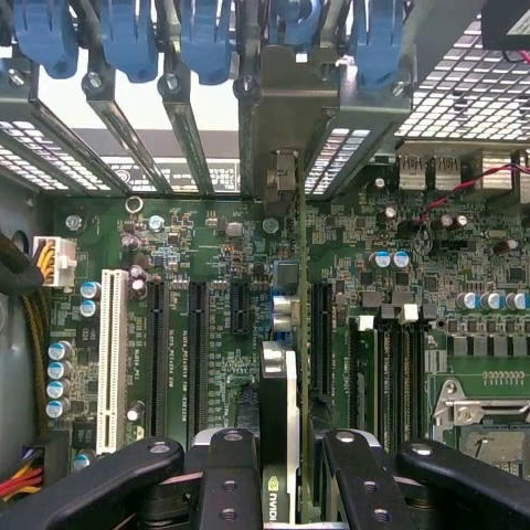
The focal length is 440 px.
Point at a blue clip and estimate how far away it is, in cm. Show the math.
Position in the image: (128, 34)
Opposite edges: (102, 43), (155, 37)
Size in pixels = √((155 - 102)² + (43 - 37)²) = 53 px
True size ≈ 1.3 cm
Distance from the camera = focal length × true size / size in pixels = 440 × 1.3 / 53 = 10.8 cm
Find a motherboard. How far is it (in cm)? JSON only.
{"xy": [204, 254], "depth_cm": 22.2}
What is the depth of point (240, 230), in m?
0.22
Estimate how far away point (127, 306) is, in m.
0.22
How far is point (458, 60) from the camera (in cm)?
13.0
